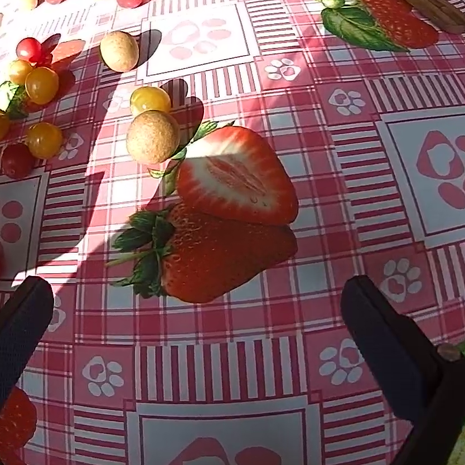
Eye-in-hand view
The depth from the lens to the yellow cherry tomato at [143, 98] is 17.0 cm.
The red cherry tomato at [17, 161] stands 1.6 cm high.
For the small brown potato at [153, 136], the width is 2.5 cm.
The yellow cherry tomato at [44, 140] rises 1.8 cm from the work surface.
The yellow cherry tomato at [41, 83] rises 2.1 cm from the work surface.
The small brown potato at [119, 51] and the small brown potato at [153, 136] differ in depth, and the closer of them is the small brown potato at [153, 136].
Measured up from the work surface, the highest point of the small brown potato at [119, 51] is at 2.4 cm.
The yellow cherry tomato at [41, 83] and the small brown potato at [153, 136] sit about 10.5 cm from each other.
